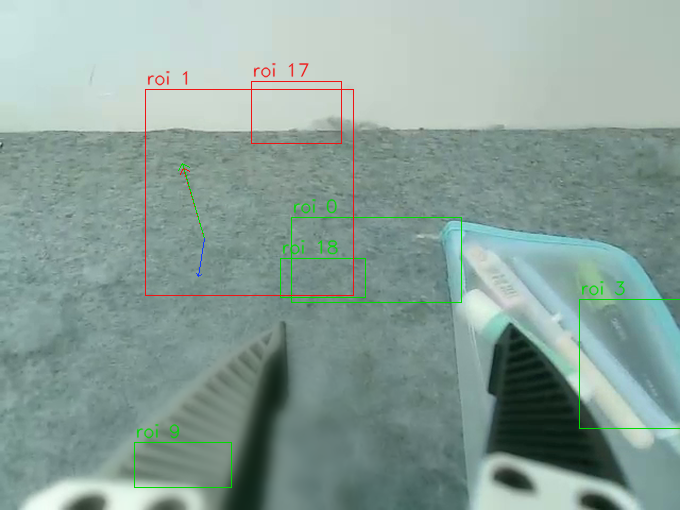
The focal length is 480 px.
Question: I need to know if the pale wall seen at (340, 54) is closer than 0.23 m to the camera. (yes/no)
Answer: No

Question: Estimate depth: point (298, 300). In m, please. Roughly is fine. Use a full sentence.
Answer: The estimated depth of point (298, 300) from the camera is 0.31 m.

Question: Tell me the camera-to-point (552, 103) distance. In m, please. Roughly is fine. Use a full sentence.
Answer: Point (552, 103) sits 0.49 m from the camera.

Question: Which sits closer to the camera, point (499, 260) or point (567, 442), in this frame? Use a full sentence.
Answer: Comparing how far point (499, 260) and point (567, 442) are from the camera, the nearer is point (567, 442).

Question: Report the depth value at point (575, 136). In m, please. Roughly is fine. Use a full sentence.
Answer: The z-distance from the camera to point (575, 136) is 0.48 m.

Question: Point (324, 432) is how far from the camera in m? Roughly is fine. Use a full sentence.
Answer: Point (324, 432) lies at roughly 0.24 m from the camera.

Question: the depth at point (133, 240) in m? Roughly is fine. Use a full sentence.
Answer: From the lens, point (133, 240) is about 0.34 m away.

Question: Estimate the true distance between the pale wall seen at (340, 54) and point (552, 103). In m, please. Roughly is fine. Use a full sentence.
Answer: Taking depth into account, the pale wall seen at (340, 54) and point (552, 103) are 0.23 m apart.

